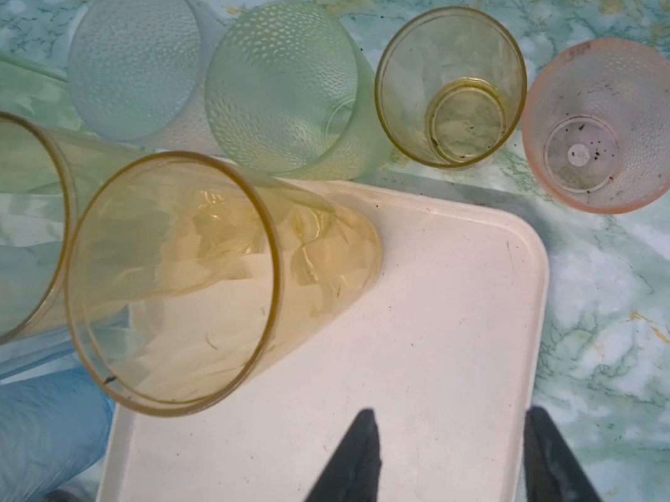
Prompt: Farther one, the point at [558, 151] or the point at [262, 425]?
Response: the point at [262, 425]

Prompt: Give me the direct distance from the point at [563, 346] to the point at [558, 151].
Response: 11.3 centimetres

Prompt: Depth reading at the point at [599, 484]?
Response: 23.4 centimetres

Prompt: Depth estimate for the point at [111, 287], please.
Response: 18.1 centimetres

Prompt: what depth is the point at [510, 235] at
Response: 24.7 centimetres

